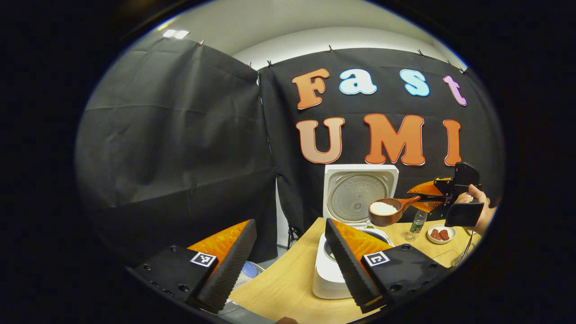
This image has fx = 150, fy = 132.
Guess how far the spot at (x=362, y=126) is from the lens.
Approx. 701mm.

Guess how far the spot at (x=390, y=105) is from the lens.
Approx. 581mm.

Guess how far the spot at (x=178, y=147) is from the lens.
Approx. 474mm.

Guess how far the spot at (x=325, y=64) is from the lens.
Approx. 765mm.

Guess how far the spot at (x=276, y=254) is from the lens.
Approx. 1154mm.

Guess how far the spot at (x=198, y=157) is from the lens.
Approx. 559mm.

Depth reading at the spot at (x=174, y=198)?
Approx. 427mm.

